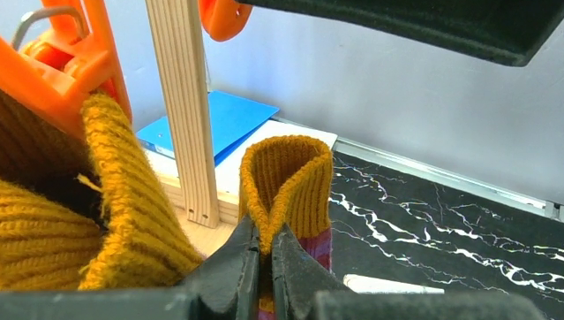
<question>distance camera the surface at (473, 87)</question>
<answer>54.8cm</answer>
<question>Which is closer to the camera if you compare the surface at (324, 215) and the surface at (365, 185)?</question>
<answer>the surface at (324, 215)</answer>
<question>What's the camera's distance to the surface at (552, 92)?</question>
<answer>50.3cm</answer>
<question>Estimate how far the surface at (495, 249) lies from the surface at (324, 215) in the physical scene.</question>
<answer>44.1cm</answer>
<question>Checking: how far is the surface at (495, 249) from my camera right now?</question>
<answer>50.0cm</answer>
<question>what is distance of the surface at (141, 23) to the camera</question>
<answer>64.3cm</answer>
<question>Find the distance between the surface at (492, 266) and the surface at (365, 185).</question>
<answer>20.2cm</answer>
